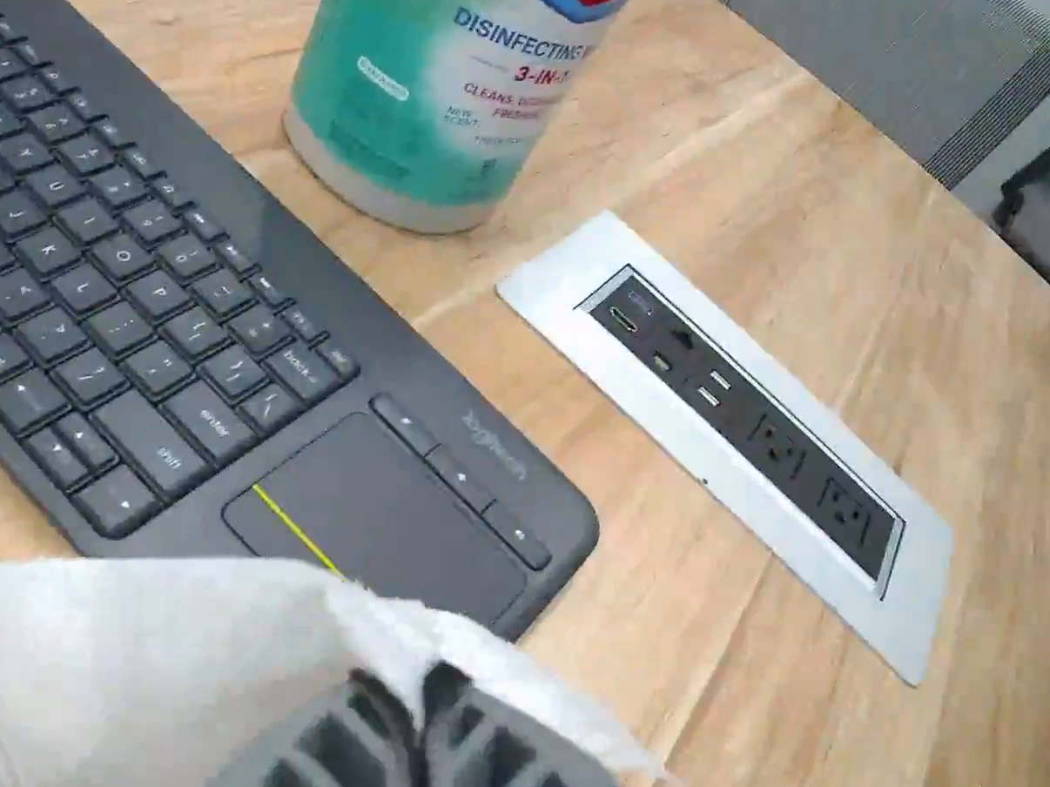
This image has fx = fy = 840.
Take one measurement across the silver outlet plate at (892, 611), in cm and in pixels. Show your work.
True size ≈ 24.9 cm
Opposite edges: (554, 246), (940, 614)
Size in the image = sqrt((940 - 554)^2 + (614 - 246)^2) = 533 px
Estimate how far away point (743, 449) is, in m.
0.373
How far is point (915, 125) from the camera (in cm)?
84.9
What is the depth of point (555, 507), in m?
0.279
